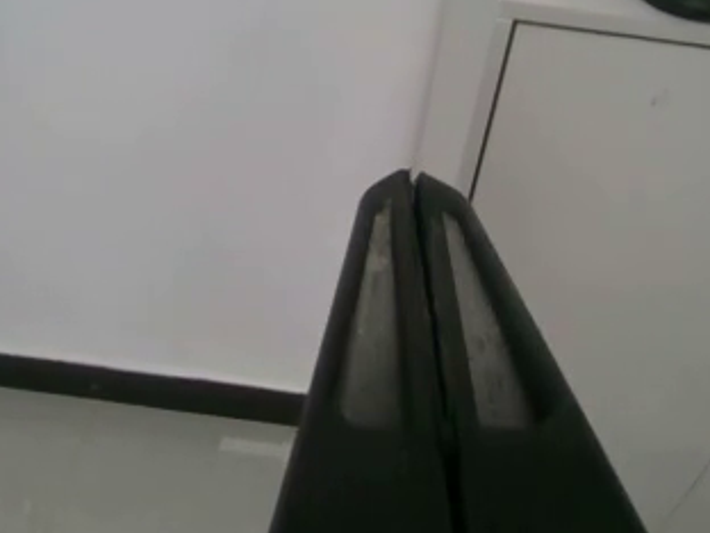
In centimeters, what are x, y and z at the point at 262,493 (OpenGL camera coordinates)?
(-12.8, -30.7, -101.1)

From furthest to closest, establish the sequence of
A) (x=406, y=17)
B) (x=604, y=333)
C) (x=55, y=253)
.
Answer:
(x=55, y=253), (x=406, y=17), (x=604, y=333)

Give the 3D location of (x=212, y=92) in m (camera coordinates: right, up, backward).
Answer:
(-0.152, 0.185, -0.763)

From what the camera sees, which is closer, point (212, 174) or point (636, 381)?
point (636, 381)

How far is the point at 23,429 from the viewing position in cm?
104.7

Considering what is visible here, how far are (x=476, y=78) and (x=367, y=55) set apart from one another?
0.327m

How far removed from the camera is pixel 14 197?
86.7 cm

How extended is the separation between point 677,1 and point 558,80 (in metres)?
0.073

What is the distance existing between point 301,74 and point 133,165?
0.757 feet

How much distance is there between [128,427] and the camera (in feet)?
3.502

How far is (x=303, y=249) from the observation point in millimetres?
897

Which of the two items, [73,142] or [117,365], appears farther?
[117,365]

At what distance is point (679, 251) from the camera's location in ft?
1.618

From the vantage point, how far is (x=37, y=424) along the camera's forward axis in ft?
3.449

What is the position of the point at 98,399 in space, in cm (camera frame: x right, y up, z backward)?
(-38.1, -19.5, -108.5)

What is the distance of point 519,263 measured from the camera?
50.3 centimetres

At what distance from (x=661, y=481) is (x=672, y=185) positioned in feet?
1.130

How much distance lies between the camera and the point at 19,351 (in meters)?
1.050

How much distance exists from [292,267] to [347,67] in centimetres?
28.2

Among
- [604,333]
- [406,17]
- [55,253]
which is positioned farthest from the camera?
[55,253]

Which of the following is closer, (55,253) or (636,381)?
(636,381)

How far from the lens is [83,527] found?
3.192ft

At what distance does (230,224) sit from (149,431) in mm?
376
